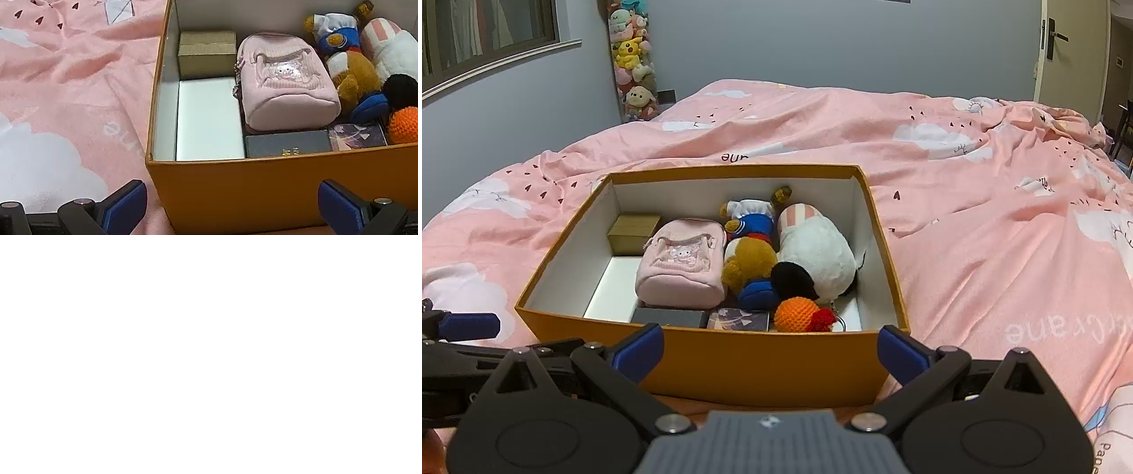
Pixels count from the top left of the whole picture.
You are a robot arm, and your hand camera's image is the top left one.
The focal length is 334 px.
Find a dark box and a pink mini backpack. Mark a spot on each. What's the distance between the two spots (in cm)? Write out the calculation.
Dark box: at (289, 143), depth ≈ 28.7 cm
Pink mini backpack: at (287, 82), depth ≈ 29.8 cm
Offset in the image plane ≈ 5.4 cm
Depth offset = 29.8 - 28.7 = 1.1 cm
Distance = √(offset in the image plane² + depth offset²) = √(5.4² + 1.1²) = 5.5 cm
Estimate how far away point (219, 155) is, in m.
0.29
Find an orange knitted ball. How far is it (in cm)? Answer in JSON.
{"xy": [407, 125], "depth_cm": 28.5}
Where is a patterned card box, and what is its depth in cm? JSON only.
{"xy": [358, 136], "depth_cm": 29.9}
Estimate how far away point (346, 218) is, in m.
0.11
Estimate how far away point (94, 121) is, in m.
0.26
